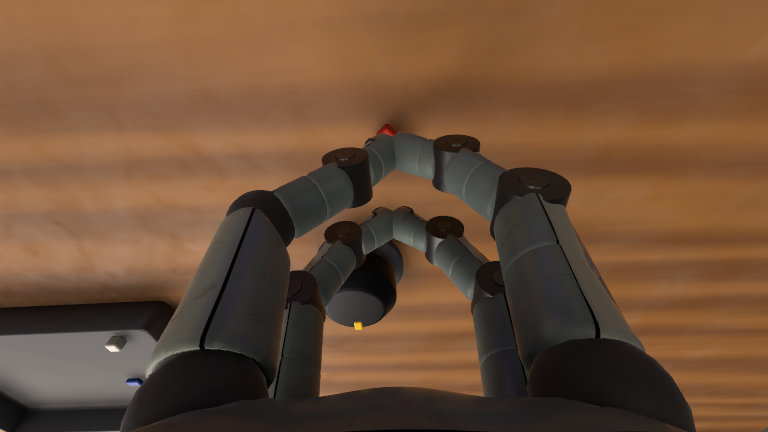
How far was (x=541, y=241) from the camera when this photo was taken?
0.060m

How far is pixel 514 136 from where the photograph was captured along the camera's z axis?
0.175 meters

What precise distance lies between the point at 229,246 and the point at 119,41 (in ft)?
0.512

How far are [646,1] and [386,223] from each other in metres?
0.156

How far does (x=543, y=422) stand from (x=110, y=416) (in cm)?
53.9

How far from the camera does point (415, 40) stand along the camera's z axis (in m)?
0.147

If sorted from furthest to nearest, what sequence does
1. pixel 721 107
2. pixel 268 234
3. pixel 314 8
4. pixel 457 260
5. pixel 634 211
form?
pixel 634 211
pixel 721 107
pixel 314 8
pixel 457 260
pixel 268 234

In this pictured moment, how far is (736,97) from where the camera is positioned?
0.162 m

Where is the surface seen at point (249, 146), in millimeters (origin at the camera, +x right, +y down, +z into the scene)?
(-80, -41, 179)

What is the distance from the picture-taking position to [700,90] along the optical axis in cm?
16.0

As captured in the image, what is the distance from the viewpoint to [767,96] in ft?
0.531

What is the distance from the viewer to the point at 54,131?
17.4 cm

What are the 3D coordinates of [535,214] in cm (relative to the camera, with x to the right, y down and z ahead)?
(3.4, 0.0, 6.7)

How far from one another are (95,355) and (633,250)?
50.5 cm

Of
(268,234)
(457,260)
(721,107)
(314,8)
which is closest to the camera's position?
(268,234)

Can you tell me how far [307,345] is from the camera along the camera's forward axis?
8.8cm

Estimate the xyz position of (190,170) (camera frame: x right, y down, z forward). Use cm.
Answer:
(-12.1, -2.8, 18.8)

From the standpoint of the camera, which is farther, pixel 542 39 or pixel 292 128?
pixel 292 128

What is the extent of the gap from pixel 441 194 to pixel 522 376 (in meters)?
0.136

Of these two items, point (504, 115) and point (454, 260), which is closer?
point (454, 260)

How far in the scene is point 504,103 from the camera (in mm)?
164

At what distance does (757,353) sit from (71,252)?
64.0 cm
